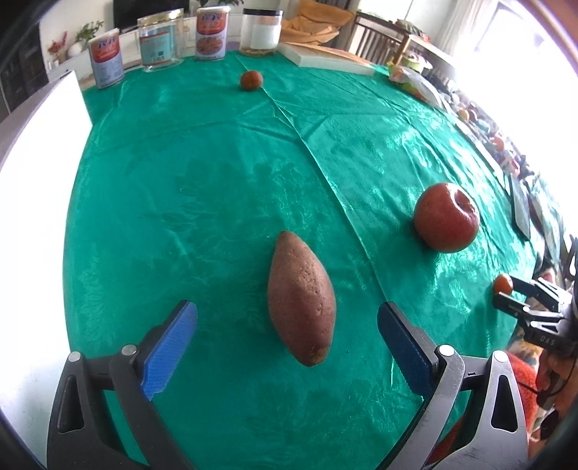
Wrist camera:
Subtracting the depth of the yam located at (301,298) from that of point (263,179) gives 79 mm.
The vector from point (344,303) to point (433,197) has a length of 116 mm.
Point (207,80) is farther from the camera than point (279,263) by 141 mm.
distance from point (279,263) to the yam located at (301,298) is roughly 26 mm
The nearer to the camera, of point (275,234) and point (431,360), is point (431,360).
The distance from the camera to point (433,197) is 157 mm.
